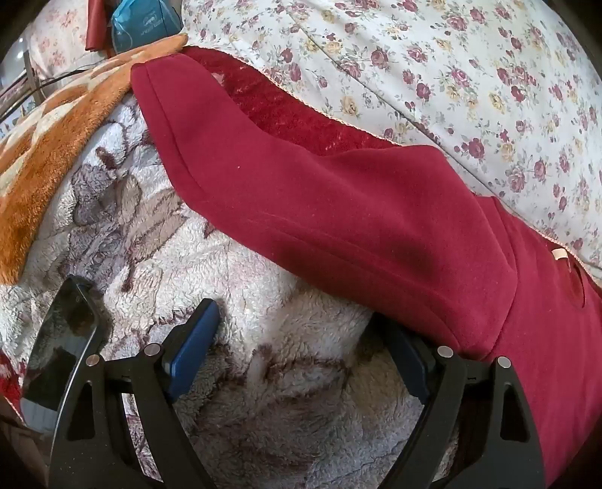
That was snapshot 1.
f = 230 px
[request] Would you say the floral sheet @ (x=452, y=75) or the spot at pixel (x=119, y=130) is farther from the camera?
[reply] floral sheet @ (x=452, y=75)
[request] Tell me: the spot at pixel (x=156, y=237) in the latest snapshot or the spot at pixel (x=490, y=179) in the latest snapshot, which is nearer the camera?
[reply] spot at pixel (x=156, y=237) in the latest snapshot
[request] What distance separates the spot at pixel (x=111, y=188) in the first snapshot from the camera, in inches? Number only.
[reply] 5.5
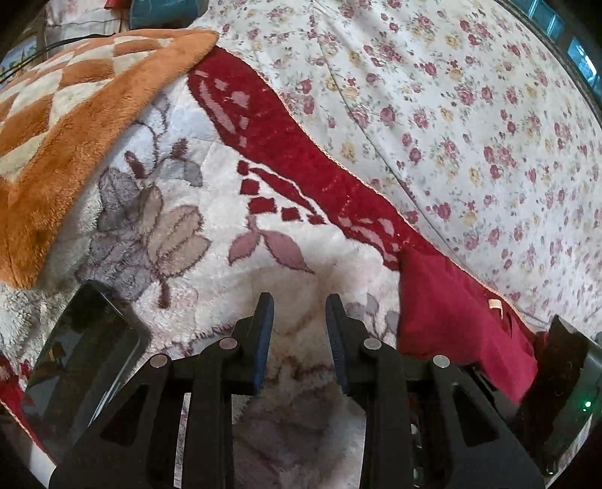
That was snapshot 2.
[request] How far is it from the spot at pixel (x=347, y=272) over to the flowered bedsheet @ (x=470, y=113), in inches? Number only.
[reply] 13.2
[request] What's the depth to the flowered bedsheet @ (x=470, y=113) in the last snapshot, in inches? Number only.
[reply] 9.7
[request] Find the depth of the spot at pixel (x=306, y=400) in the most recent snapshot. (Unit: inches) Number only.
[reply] 4.6
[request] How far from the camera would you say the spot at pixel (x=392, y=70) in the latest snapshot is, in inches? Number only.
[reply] 10.3
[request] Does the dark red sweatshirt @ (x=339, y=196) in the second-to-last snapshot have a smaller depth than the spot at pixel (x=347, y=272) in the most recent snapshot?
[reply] Yes.
